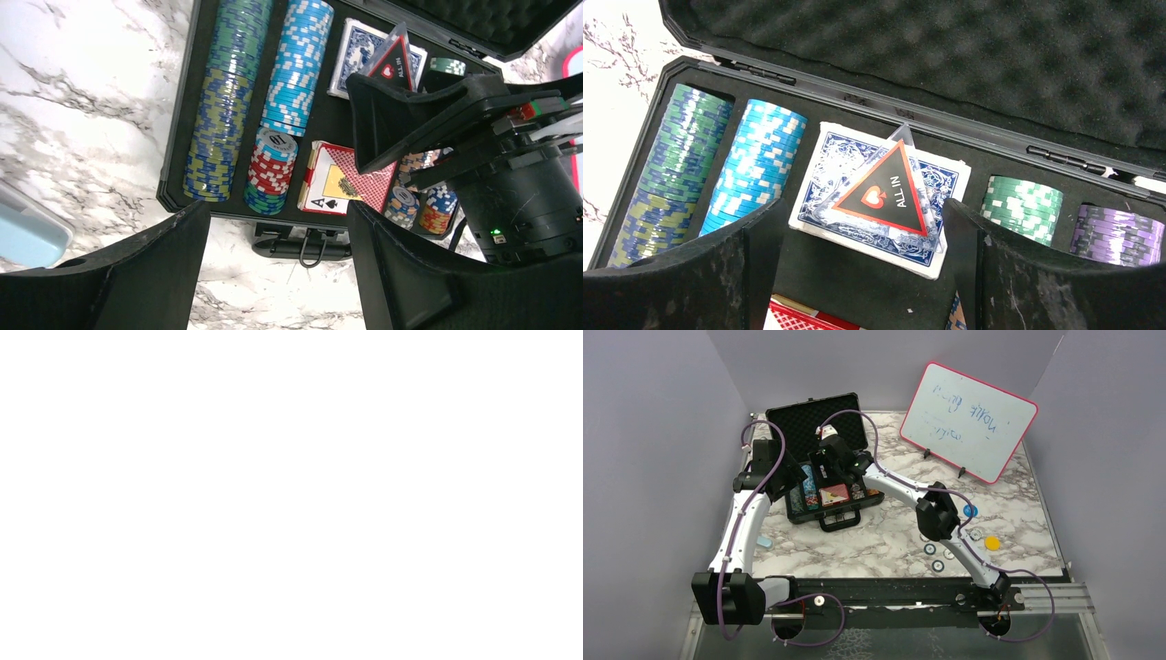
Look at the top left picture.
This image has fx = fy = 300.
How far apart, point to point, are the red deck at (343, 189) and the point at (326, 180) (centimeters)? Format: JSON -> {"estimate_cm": 2.1}
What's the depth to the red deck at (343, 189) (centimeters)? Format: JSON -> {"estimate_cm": 28.5}
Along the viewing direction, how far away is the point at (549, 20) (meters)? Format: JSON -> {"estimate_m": 0.296}
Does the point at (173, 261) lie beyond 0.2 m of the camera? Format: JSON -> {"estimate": false}
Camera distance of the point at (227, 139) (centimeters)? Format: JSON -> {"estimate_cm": 23.0}
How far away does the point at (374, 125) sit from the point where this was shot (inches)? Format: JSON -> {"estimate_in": 8.2}
